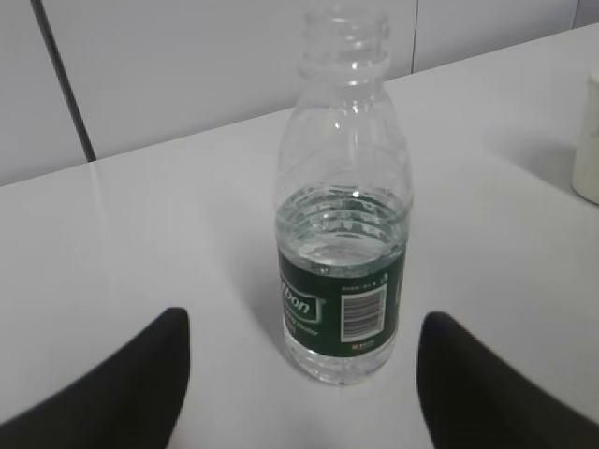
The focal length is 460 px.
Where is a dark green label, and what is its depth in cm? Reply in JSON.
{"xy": [342, 317], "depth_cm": 19.9}
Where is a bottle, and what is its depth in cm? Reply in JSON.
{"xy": [343, 184], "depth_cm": 18.3}
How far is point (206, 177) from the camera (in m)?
0.411
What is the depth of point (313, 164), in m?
0.187
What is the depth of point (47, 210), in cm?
38.0
